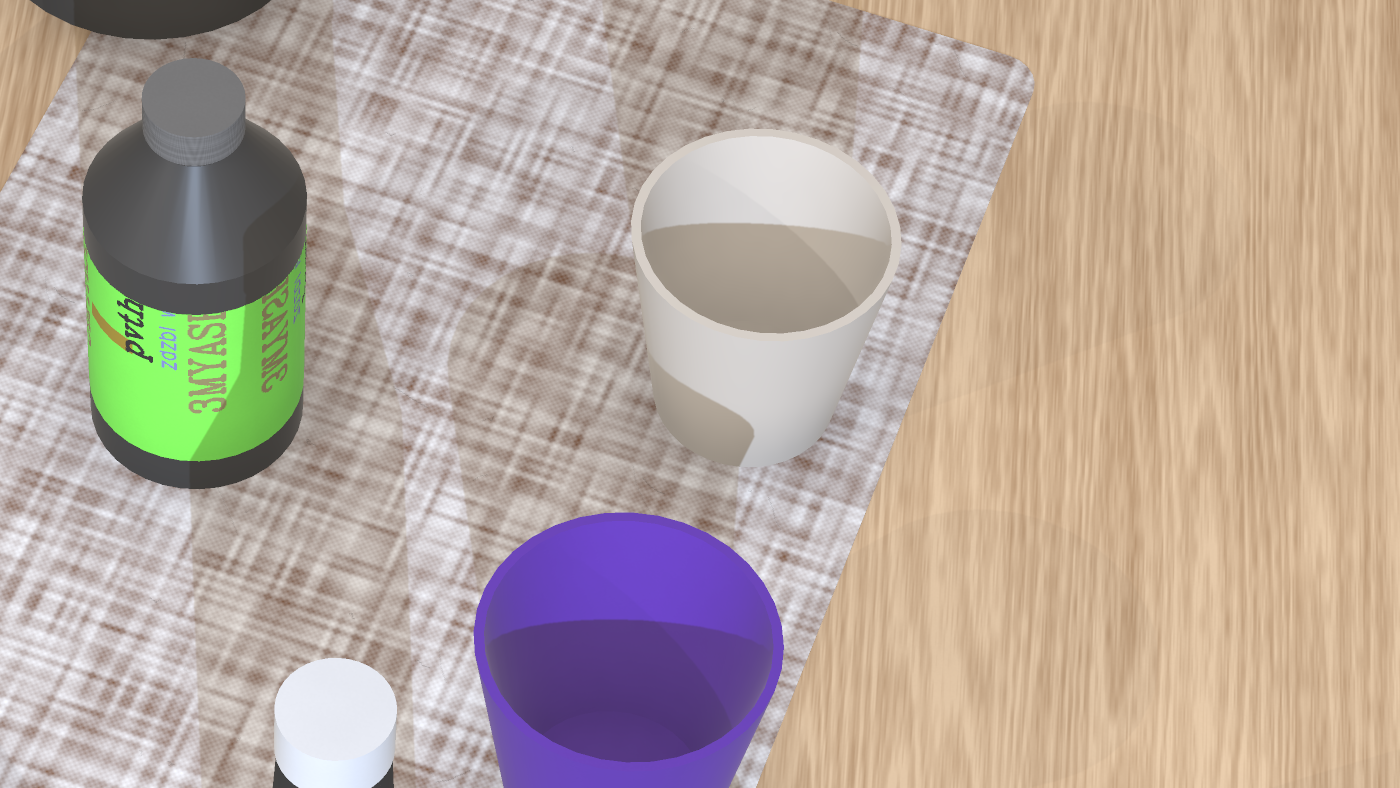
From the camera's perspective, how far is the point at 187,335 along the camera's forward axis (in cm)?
144.1

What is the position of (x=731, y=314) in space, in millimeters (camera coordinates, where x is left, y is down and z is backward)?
(-10, -25, -1552)

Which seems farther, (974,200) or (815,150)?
(974,200)

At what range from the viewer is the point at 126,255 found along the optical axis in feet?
4.666

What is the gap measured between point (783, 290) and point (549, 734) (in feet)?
0.578

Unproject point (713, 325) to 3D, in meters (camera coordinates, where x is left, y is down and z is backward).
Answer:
(-0.004, -0.021, -1.454)

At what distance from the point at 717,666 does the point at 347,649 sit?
122 millimetres

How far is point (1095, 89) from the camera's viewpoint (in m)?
1.631

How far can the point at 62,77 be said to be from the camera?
5.247 feet

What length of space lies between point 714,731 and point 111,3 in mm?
340

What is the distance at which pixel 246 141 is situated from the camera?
1.421 m

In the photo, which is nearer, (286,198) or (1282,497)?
(286,198)

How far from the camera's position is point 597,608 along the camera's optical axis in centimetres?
142.9

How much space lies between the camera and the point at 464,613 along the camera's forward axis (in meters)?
1.484

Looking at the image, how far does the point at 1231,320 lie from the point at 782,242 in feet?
0.512

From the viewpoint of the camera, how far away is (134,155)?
1419 mm

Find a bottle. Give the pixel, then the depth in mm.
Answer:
(195, 284), 1421 mm
